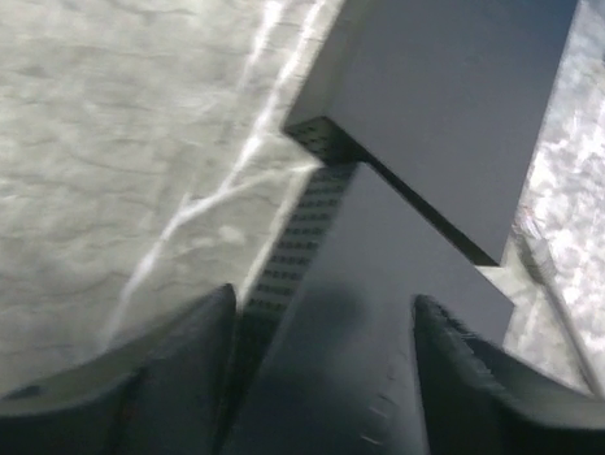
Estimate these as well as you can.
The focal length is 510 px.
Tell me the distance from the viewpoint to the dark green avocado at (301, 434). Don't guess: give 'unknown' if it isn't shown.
unknown
Give a pixel on a black switch, and its distance along the optical axis in mm. Don't guess: give 'unknown' if it isn't shown.
(345, 421), 149 millimetres
Between pixel (429, 282) and pixel (503, 403), which is further from where the shot was taken?
Pixel (429, 282)
